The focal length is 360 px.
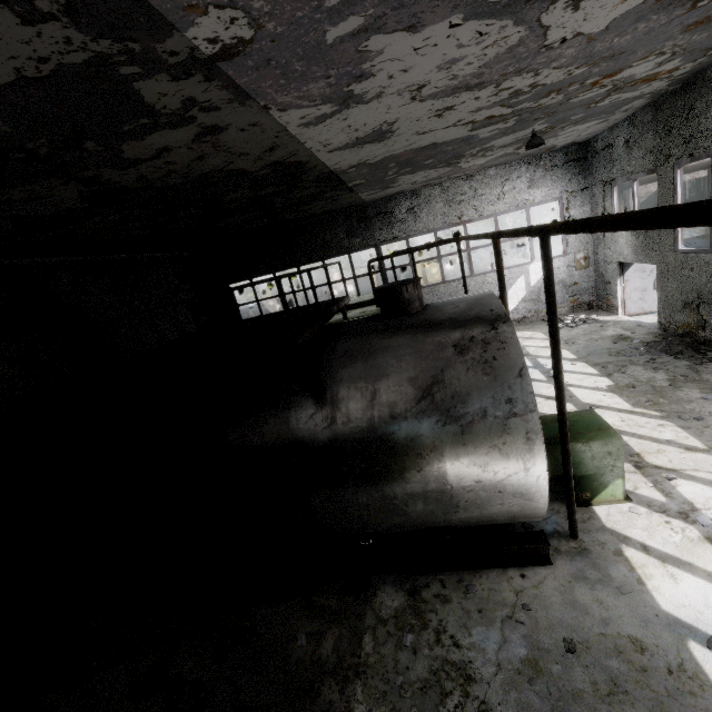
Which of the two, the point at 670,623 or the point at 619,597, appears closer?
the point at 670,623

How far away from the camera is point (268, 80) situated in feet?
13.8

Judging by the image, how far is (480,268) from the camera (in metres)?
37.5

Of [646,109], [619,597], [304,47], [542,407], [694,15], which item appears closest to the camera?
[304,47]

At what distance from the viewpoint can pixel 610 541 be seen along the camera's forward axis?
5.15m

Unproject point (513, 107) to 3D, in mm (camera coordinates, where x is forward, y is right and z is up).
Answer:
(7551, 3339, 5274)

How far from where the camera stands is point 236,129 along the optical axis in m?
5.27

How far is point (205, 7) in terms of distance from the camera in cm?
289

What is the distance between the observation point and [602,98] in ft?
28.2

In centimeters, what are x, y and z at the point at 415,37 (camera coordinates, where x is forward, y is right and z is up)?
(406, 68, 364)

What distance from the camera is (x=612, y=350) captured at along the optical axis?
11.3 metres

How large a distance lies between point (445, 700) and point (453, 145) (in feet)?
36.2

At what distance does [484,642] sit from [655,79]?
38.7ft

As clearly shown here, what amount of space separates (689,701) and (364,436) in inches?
157

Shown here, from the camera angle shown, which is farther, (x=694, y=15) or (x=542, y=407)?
(x=542, y=407)

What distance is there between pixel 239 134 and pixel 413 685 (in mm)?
7678

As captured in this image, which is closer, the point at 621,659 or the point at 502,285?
the point at 621,659

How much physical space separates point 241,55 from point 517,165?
47.8ft

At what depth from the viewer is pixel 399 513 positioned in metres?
4.84

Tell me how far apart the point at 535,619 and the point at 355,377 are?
3728mm

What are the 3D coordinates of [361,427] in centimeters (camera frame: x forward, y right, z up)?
(459, 6, -93)

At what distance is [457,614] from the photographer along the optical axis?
468 cm

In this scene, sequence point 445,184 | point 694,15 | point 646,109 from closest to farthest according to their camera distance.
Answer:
point 694,15 < point 646,109 < point 445,184
